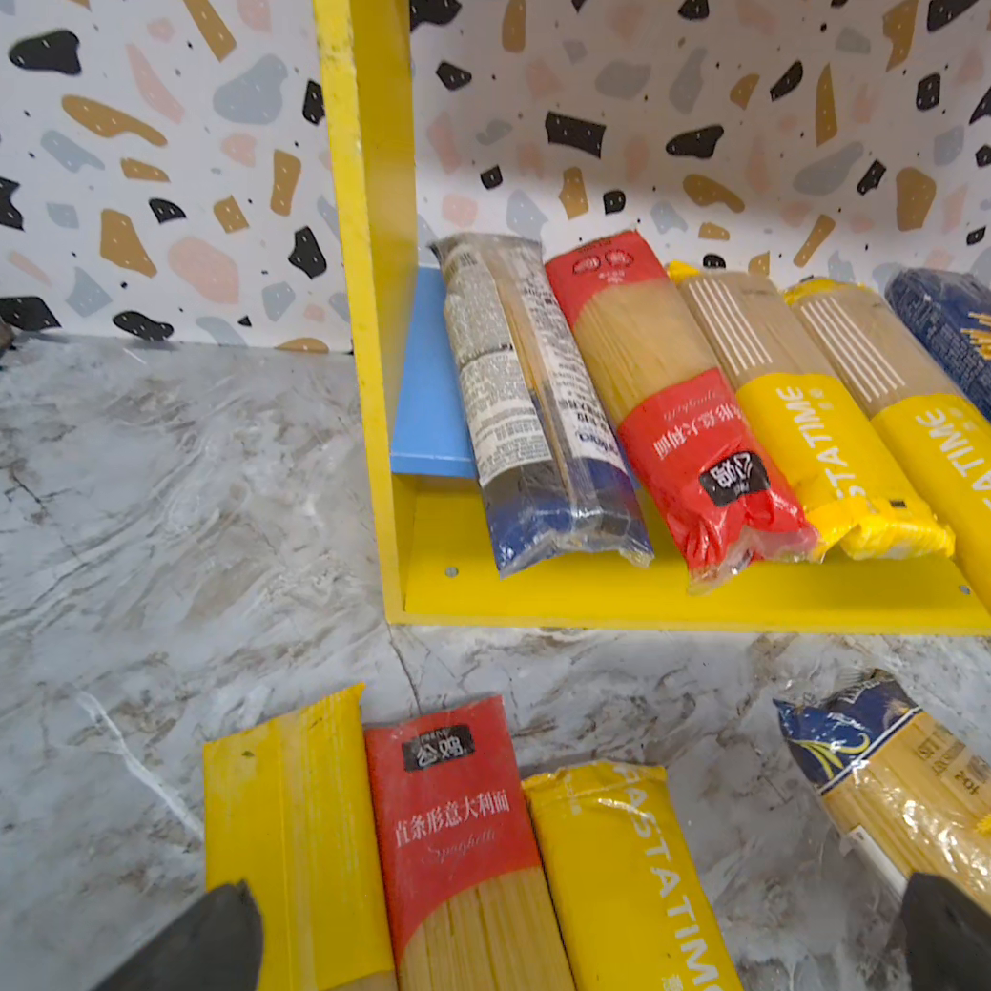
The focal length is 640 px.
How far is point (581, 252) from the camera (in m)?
0.459
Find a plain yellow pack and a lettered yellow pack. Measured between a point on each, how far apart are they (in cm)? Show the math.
Plain yellow pack: pixel (297, 827), depth ≈ 32.9 cm
Lettered yellow pack: pixel (632, 898), depth ≈ 33.3 cm
Difference in the image plane ≈ 17.6 cm
Depth difference = 33.3 − 32.9 = 0.4 cm
Straight-line distance = √(difference in the image plane² + depth difference²) = √(17.6² + 0.4²) = 17.6 cm
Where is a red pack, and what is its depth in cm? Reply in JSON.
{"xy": [455, 847], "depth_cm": 33.2}
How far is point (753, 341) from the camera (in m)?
0.422
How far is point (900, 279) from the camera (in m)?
0.537
